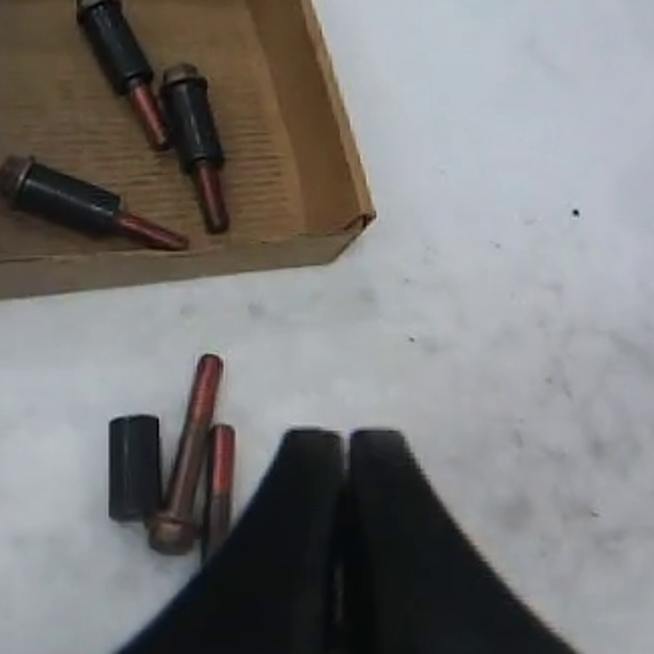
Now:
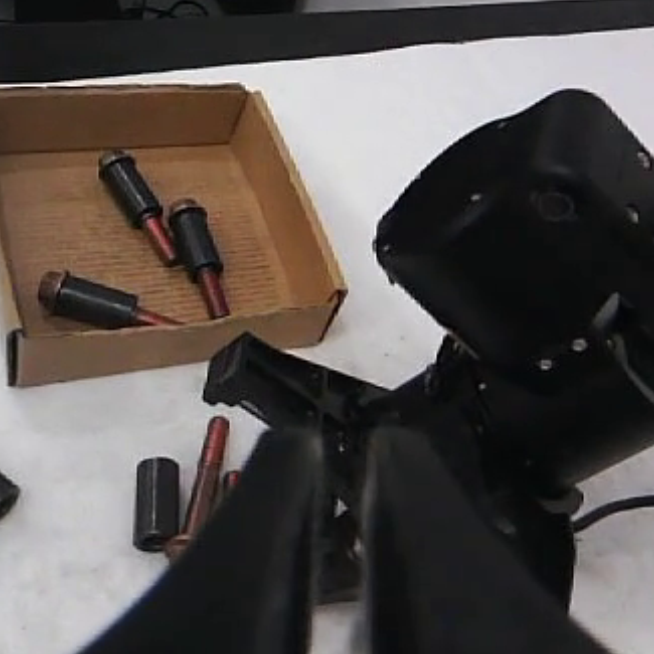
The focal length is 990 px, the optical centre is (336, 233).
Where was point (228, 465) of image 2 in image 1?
[218, 417]
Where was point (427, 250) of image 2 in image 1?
moved
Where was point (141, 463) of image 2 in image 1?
[116, 420]
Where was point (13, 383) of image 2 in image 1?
out of view
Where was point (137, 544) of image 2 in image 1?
[112, 516]
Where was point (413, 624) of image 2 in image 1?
on the gripper
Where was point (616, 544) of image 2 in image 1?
[635, 525]
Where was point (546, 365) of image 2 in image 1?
moved
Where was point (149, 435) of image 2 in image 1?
[126, 371]
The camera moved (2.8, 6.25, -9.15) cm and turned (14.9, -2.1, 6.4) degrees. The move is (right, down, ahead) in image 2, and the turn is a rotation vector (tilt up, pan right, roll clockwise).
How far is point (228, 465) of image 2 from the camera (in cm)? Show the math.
Match in image 1: (218, 417)
Lens distortion: small
Without the rotation = (218, 417) rotated by (-14.9, 2.1, -6.4) degrees = (284, 714)
Shift in y = 714 - 465 = 249 px
Pixels from centre = 714 - 233 = 481 px
Depth = (focal length * move down - pixels from centre * move ahead) / shift = (990 * 6.25 - 481 * (-9.15)) / 249 = (6187.5 - (-4401.15)) / 249 = 10588.65 / 249 = 42.5 cm
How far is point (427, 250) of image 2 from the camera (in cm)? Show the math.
Match in image 1: it moved, so can't triangulate
Depth: about 26.4 cm
